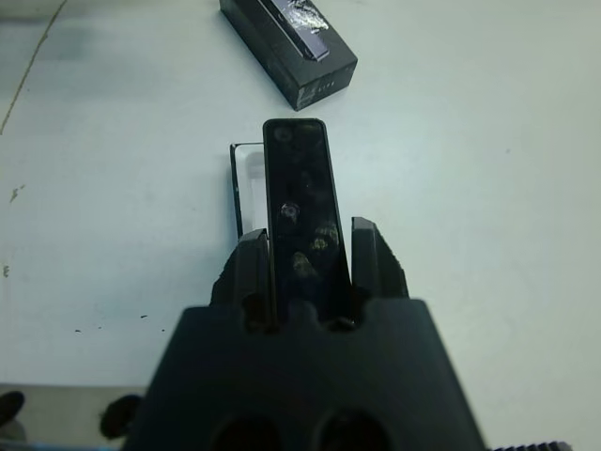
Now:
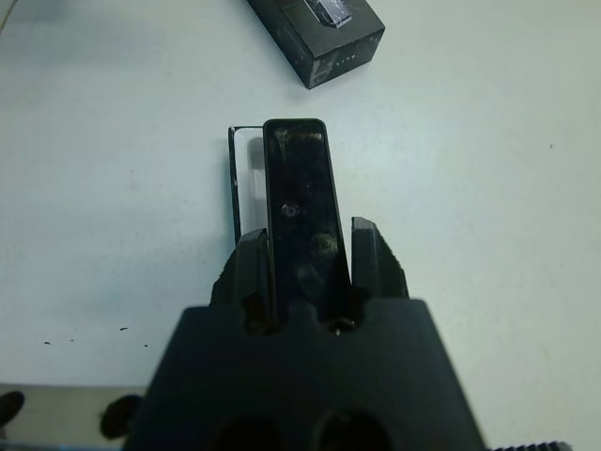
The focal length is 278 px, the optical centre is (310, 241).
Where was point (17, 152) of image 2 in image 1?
[49, 170]
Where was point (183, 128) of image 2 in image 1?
[191, 147]
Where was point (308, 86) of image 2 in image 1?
[296, 109]
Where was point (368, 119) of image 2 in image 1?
[348, 134]
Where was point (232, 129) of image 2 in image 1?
[233, 145]
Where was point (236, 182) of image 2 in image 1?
[237, 189]
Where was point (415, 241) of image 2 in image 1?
[392, 235]
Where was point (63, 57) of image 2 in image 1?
[86, 90]
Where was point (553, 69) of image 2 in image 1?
[510, 84]
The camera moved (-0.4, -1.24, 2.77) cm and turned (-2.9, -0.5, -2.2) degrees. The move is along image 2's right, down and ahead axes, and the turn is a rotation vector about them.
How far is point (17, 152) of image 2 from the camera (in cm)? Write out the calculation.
Same point in image 1: (49, 170)
Lens distortion: too large to triangulate
Depth ≈ 14.9 cm
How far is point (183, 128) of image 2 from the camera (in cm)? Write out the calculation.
Same point in image 1: (191, 147)
Lens distortion: small
Without the rotation = (191, 147) rotated by (2.9, 0.5, 2.2) degrees = (196, 127)
Disparity in x = 196 − 183 = 13 px
Pixels from centre = 196 − 310 = -114 px
Depth = (focal length × move right − pixels from centre × move ahead) / disparity = (278 × (-0.4) − (-114) × 2.77) / 13 = (-111.2 − (-315.78)) / 13 = 204.58 / 13 = 15.7 cm
